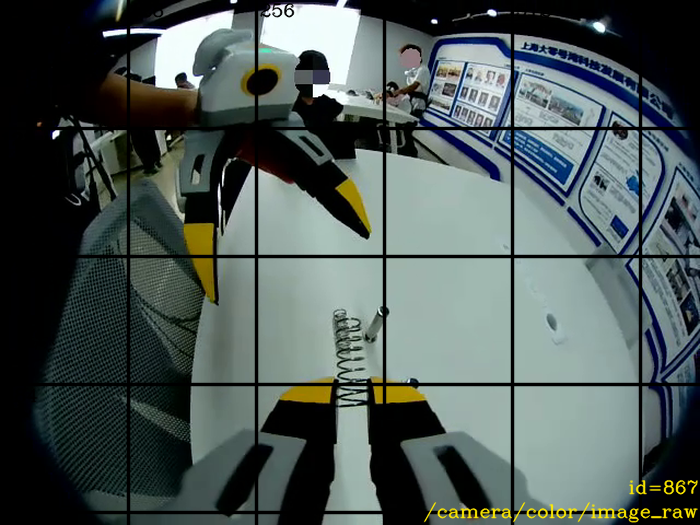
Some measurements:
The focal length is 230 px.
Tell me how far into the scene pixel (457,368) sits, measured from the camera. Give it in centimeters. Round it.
25cm

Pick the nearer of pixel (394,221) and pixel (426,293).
Pixel (426,293)

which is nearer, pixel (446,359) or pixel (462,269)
Pixel (446,359)

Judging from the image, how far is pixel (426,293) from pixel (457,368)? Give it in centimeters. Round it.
12cm

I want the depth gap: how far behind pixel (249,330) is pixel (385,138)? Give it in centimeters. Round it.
192cm

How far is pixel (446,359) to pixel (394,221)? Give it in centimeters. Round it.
28cm

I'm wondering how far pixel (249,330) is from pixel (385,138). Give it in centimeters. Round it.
247cm

